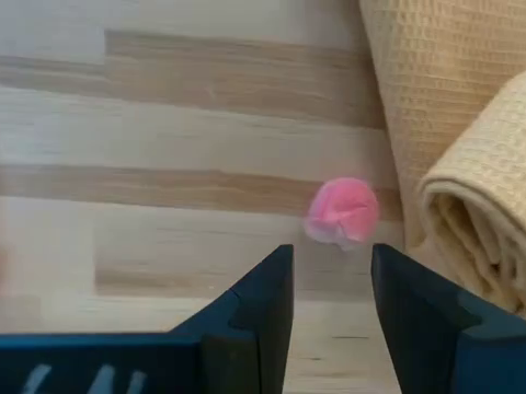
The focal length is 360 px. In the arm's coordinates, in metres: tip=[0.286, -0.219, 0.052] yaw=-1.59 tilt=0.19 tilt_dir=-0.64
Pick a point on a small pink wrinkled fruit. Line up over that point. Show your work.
Small pink wrinkled fruit: pixel (344, 209)
Where the gripper would land: (320, 225)
Error right in the picture ≈ 0.010 m
Error up in the picture ≈ 0.007 m
Picture right, in the arm's axes = (cos(yaw), sin(yaw)) = (cos(-1.59), sin(-1.59)) = (-0.019, -1.000)
Picture up, in the arm's axes = (-sin(yaw), cos(yaw)) = (1.000, -0.019)
Move = error right · picture right + error up · picture up = 0.010 · (-0.019, -1.000) + 0.007 · (1.000, -0.019) = (0.007, -0.010) m
Goal = tip + move = (0.286, -0.219) + (0.007, -0.010) = (0.293, -0.229) m
Distance to move = √(0.007² + (-0.010)²) = 0.012 m
Lined up to begin with (within 0.02 m)? 0.012 < 0.02, so yes
